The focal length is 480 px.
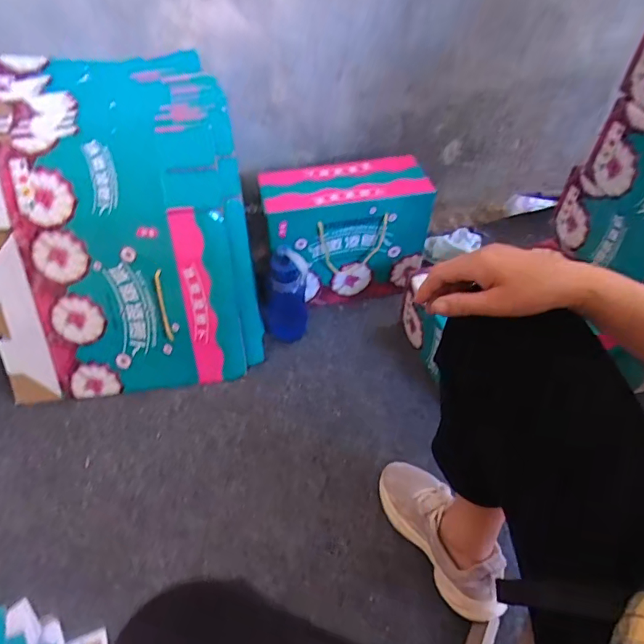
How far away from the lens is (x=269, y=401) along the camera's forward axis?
36.71 inches

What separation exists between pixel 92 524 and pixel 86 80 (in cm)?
76.2

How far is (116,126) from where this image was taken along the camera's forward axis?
2.756ft

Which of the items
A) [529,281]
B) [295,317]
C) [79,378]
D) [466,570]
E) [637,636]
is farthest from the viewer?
[295,317]

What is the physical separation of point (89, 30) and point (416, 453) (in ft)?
3.030

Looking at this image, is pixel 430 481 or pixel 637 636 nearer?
pixel 637 636

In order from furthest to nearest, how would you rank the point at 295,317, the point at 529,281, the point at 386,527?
the point at 295,317 → the point at 386,527 → the point at 529,281

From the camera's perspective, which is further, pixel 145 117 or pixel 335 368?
pixel 335 368

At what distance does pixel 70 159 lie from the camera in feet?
2.713

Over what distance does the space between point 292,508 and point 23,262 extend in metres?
0.640

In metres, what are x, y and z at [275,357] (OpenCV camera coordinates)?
(-0.100, 0.076, 1.017)

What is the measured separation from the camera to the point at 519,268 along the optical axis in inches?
16.42

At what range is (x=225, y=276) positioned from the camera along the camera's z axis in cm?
92.6

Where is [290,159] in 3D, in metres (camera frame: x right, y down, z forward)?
(-0.078, -0.395, 1.213)

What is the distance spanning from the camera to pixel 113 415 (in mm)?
913

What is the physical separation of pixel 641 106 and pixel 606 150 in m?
0.090

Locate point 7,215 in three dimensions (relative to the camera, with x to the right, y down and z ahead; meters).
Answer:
(-0.541, -0.182, 0.831)

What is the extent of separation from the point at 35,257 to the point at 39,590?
548 mm

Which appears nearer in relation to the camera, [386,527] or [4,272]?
[386,527]

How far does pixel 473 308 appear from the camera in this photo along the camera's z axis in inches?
17.22

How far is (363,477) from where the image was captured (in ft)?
2.682

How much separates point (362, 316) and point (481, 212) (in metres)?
0.471

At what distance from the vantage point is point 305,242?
39.42 inches
